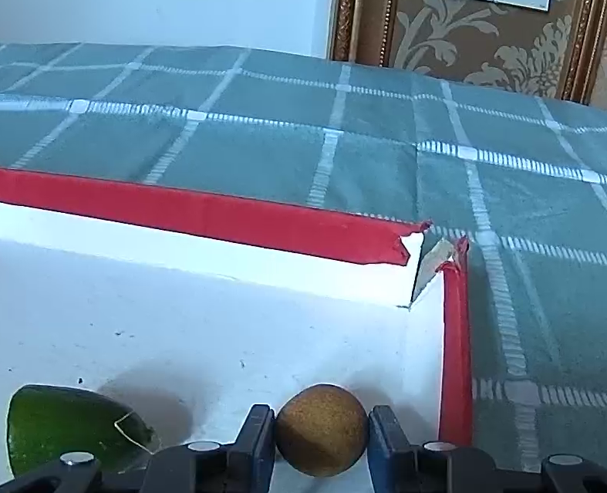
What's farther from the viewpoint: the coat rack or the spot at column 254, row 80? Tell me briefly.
I can't tell, because I don't see any coat rack.
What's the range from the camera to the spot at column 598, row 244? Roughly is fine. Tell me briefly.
The spot at column 598, row 244 lies at roughly 0.28 metres from the camera.
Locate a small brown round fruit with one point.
column 322, row 430
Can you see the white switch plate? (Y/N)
N
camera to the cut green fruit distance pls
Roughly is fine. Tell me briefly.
From where the picture was taken, the cut green fruit is about 0.13 metres away.
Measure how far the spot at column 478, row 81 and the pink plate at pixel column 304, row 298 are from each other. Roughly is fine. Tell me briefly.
This photo doesn't show any pink plate.
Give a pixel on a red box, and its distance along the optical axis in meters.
column 141, row 204, 0.22 metres
